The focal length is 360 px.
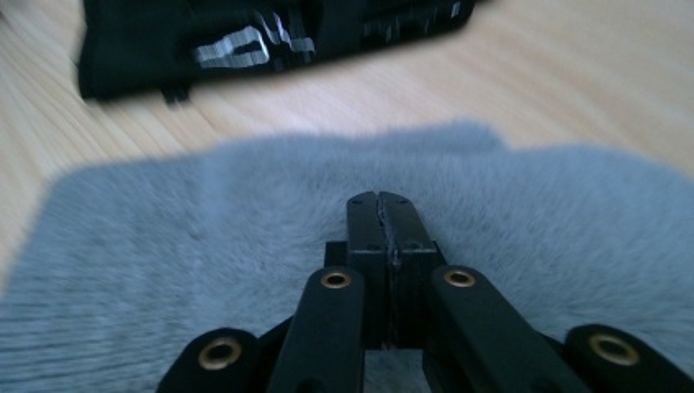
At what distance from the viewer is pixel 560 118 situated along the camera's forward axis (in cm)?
15.6

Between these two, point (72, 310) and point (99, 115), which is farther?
point (99, 115)

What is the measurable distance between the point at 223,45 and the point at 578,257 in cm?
16.6

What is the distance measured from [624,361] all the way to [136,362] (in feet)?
0.354

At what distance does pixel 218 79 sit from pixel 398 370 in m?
0.146

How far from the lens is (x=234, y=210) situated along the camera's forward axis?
0.129m

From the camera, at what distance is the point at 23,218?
14.0cm

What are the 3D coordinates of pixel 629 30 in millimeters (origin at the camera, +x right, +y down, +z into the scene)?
(141, -83, 176)

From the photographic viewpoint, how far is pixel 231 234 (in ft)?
0.398

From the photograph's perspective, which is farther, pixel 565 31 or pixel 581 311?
pixel 565 31

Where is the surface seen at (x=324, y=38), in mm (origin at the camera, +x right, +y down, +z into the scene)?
(-10, -74, 167)

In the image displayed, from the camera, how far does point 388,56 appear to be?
0.581ft

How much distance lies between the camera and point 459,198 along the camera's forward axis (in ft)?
0.417

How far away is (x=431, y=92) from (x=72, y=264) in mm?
156

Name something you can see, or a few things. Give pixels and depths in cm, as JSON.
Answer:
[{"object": "black glove", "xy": [270, 41], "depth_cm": 16.6}, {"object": "grey mitten", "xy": [205, 246], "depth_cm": 12.0}]

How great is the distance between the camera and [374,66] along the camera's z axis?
0.175 m

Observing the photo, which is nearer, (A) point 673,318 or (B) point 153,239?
(A) point 673,318

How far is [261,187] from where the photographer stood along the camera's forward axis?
0.136 metres
